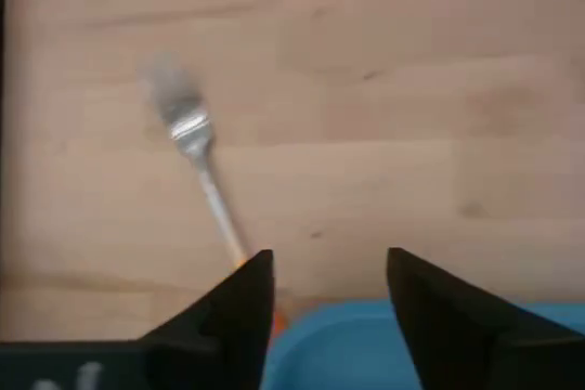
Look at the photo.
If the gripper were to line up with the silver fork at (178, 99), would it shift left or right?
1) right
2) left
2
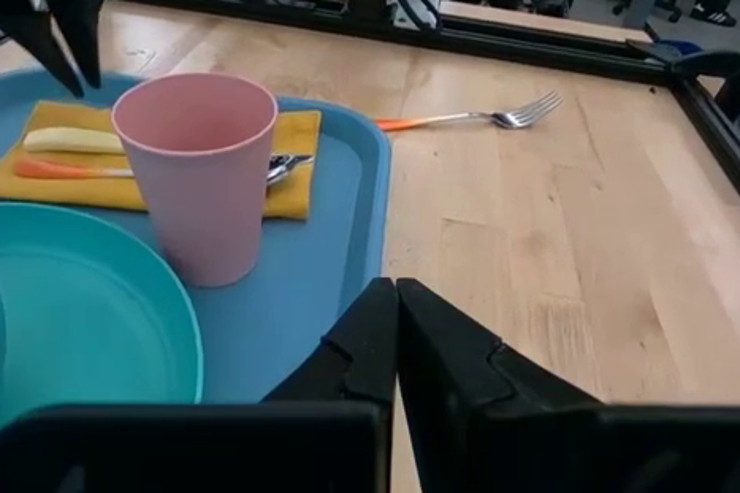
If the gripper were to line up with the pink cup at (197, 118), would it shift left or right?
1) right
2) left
2
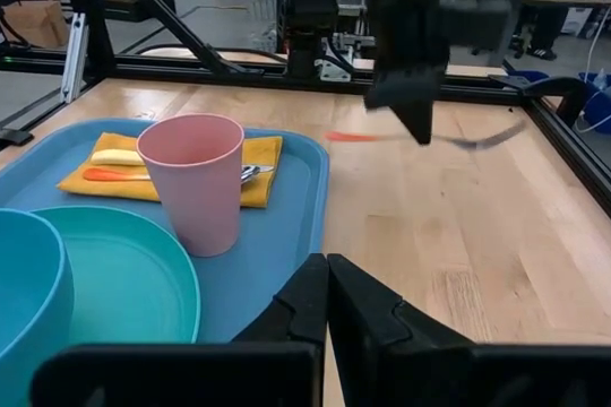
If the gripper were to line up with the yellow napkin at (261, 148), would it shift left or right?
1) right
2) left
2
